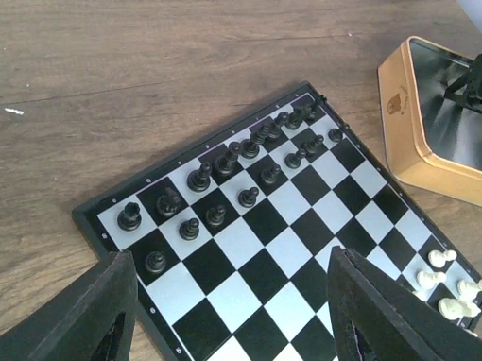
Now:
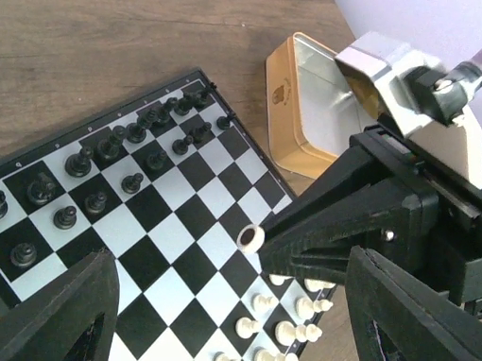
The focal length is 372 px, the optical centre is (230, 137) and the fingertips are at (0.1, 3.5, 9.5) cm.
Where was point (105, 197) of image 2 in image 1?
[224, 210]
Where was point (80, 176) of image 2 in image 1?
[201, 190]
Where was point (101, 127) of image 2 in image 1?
[217, 144]
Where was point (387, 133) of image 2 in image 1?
out of view
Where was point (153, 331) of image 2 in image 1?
[274, 345]
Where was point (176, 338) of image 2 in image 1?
[298, 355]
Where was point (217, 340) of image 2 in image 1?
out of view
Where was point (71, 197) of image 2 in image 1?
[193, 210]
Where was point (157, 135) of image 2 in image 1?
[269, 150]
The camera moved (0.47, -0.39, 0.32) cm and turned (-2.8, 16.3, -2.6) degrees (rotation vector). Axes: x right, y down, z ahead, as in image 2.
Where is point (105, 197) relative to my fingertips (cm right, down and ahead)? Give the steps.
Match in image 1: (224, 210)
Lens distortion: small
Corrected for the turn = (224, 210) rotated by (2.8, -16.3, 2.6) degrees = (112, 191)
Shift in x = 112 - 105 = 7 px, too small to triangulate
Depth: about 27.4 cm
Right of the camera = (x - centre x) * depth / focal length = (105 - 230) * 27.4 / 372 = -9.2 cm
Down from the camera = (y - centre y) * depth / focal length = (197 - 137) * 27.4 / 372 = 4.4 cm
Offset = (right, down, depth) - fingertips = (-9.2, 4.4, 27.4) - (0.1, 3.5, 9.5) = (-9.3, 0.9, 17.9) cm
Between the fingers? no
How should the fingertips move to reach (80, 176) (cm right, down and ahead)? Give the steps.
Match in image 1: (201, 190)
Lens distortion: small
Corrected for the turn = (201, 190) rotated by (2.8, -16.3, 2.6) degrees = (87, 170)
Shift in x = 87 - 80 = 7 px, too small to triangulate
Depth: about 29.0 cm
Right of the camera = (x - centre x) * depth / focal length = (80 - 230) * 29.0 / 372 = -11.7 cm
Down from the camera = (y - centre y) * depth / focal length = (176 - 137) * 29.0 / 372 = 3.0 cm
Offset = (right, down, depth) - fingertips = (-11.7, 3.0, 29.0) - (0.1, 3.5, 9.5) = (-11.8, -0.5, 19.5) cm
Between the fingers? no
